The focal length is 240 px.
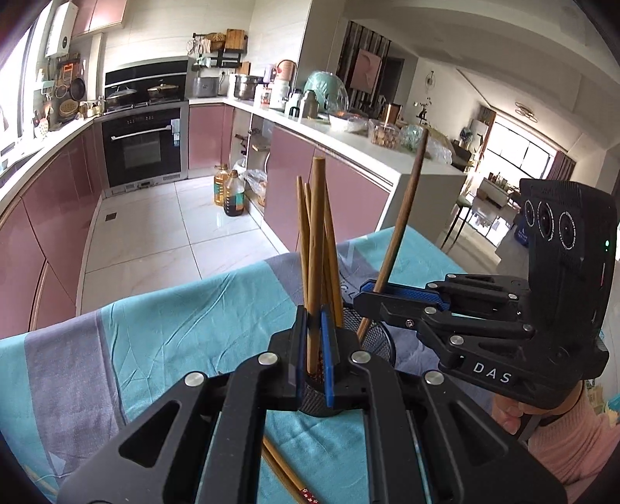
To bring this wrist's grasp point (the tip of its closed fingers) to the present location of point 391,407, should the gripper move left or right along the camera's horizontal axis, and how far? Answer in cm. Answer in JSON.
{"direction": "right", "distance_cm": 2.3}

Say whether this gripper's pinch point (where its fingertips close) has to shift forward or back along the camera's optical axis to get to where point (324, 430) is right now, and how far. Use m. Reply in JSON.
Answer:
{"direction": "forward", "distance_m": 0.060}

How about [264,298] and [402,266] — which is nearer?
[264,298]

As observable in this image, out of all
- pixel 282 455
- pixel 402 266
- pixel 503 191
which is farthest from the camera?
pixel 503 191

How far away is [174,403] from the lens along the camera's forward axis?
54 mm

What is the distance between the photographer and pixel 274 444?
0.560ft

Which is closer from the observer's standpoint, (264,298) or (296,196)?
(264,298)

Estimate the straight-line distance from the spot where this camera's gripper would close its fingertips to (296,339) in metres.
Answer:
0.038

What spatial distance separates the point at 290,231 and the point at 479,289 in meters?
1.148

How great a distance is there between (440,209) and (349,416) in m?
0.946

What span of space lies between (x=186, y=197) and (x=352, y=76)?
2.829 metres

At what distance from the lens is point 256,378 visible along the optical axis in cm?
6.9

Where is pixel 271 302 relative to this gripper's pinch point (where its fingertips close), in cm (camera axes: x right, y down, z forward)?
(-5.1, 3.2, 17.0)

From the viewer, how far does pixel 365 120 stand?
0.941 metres

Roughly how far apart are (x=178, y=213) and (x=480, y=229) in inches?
159.75

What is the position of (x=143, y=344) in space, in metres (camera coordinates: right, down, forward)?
(-0.193, 0.107, 0.210)

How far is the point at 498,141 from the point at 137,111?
698.4 centimetres

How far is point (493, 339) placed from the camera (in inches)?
3.41

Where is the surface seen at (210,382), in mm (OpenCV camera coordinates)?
(-35, 45, 68)

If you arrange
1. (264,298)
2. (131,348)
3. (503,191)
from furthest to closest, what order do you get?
1. (503,191)
2. (264,298)
3. (131,348)

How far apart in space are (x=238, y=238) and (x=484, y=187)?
4.317 m

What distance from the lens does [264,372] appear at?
74 mm

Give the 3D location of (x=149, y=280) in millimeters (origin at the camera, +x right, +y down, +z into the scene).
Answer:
(-893, 163, 1088)

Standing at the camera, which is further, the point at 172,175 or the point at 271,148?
the point at 172,175

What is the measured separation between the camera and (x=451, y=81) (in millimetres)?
3491

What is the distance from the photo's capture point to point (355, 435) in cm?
18.9

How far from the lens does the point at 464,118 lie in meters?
4.404
